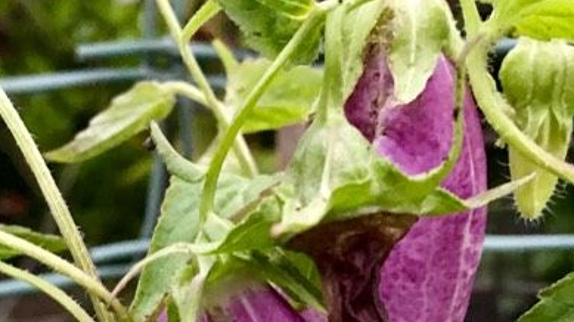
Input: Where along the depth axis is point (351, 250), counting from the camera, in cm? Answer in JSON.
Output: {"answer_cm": 19.7}
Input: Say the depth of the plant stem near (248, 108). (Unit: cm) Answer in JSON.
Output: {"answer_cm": 20.2}
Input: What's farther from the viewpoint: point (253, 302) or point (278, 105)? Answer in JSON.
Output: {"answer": "point (278, 105)"}
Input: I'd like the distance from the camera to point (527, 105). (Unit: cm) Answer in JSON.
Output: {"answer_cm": 23.3}
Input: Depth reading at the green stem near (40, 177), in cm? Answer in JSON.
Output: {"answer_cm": 23.1}
